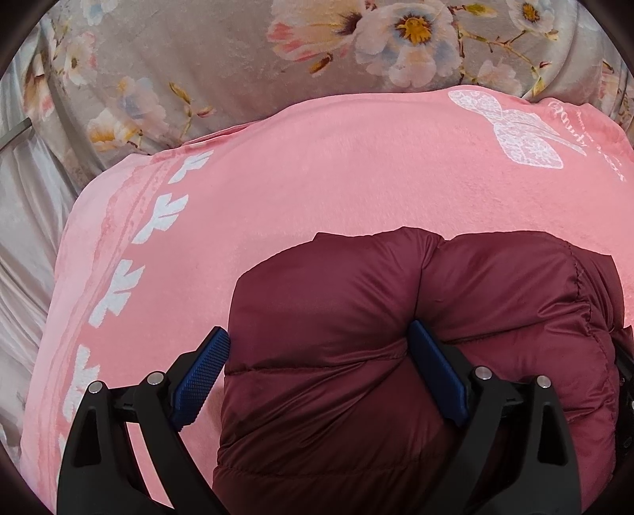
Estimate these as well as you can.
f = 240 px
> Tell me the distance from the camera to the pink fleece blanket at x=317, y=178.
About 0.276 meters from the camera.
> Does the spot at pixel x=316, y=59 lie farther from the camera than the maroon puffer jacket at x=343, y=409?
Yes.
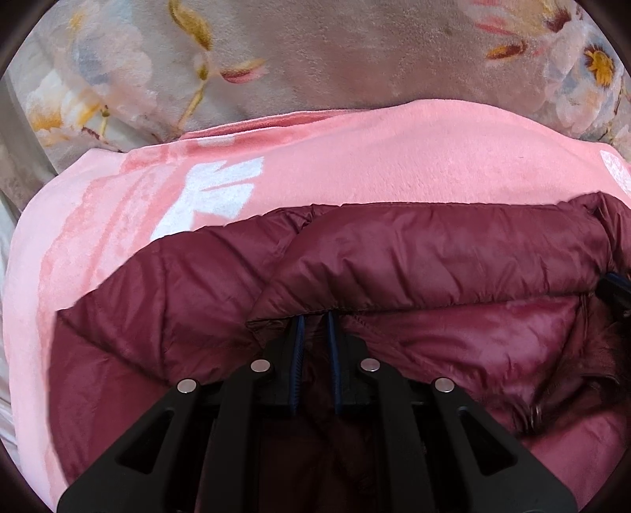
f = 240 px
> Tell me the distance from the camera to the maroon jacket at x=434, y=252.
About 0.095 meters from the camera.
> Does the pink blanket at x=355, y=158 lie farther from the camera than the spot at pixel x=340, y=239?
Yes.
